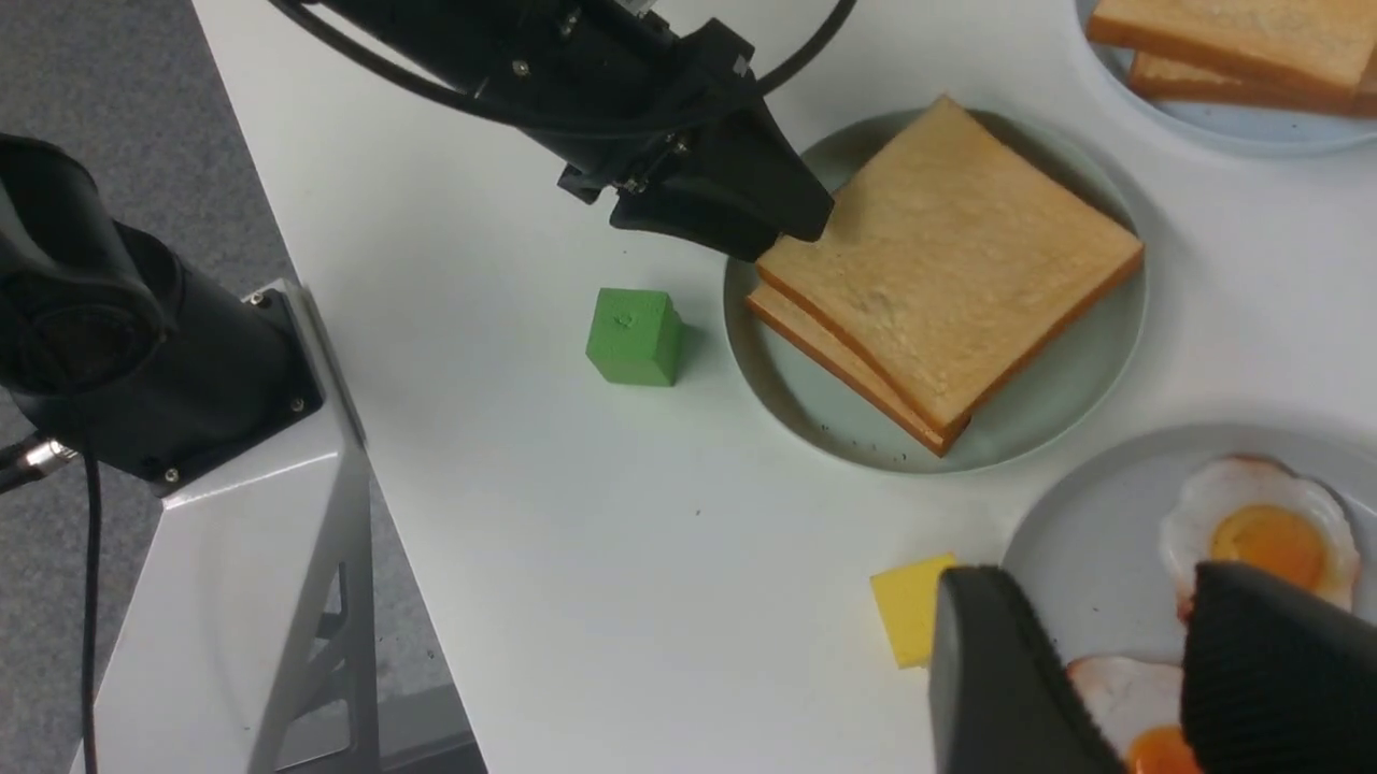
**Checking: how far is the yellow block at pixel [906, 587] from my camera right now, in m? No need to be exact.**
Looks like 0.38 meters.

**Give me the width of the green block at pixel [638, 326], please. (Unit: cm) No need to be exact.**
4 centimeters

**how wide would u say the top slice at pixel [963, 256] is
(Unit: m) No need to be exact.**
I'd estimate 0.11 meters.

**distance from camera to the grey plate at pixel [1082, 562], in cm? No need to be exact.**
Estimated at 40 centimeters.

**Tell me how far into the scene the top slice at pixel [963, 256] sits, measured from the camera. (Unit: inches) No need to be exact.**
16 inches, roughly.

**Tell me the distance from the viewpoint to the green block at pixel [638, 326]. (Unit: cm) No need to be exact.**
Roughly 45 centimeters.

